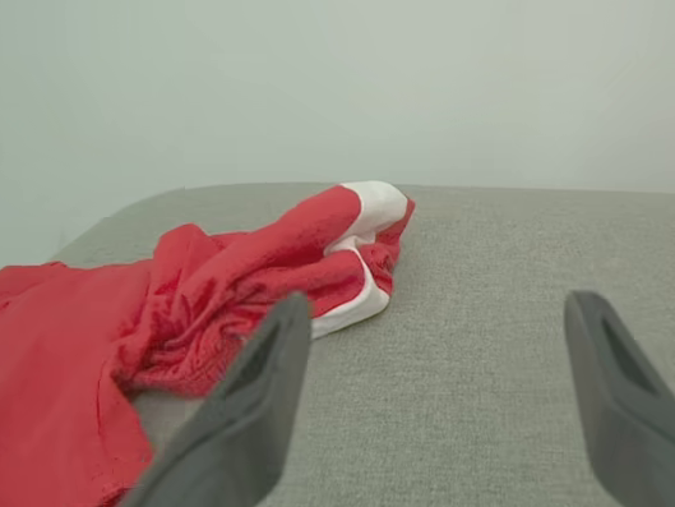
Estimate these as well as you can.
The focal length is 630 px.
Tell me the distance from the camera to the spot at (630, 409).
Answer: Close to 78 millimeters.
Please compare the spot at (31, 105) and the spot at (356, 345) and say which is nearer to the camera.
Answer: The spot at (356, 345) is closest.
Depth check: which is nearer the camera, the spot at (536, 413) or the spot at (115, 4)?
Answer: That would be the spot at (536, 413).
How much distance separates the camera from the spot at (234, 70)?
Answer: Depth: 659 millimeters.
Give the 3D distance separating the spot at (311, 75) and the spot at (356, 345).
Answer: Best guess: 411 millimeters.
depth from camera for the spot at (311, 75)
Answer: Roughly 645 millimeters from the viewpoint.
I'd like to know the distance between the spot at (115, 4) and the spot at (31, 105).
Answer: Just about 154 millimeters.
